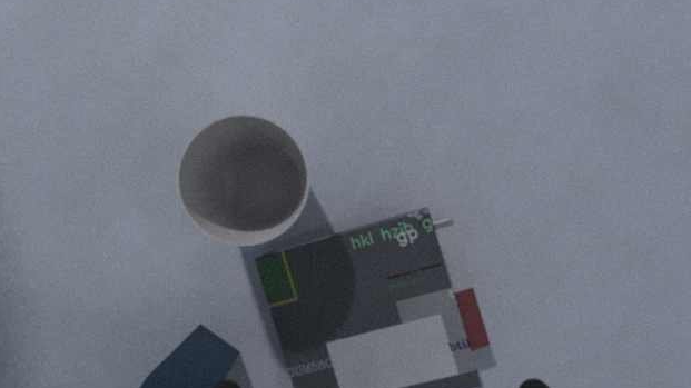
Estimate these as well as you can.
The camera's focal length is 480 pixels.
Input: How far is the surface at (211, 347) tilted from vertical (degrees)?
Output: 0
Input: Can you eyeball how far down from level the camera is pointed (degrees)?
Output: 88
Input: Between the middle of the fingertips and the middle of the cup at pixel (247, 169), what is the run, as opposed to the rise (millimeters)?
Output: 96
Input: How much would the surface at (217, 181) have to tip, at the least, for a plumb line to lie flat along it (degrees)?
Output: 8
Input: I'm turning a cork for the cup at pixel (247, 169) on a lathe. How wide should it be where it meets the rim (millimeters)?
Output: 58
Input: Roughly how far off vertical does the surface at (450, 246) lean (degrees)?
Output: 90
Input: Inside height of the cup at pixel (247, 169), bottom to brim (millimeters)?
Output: 64
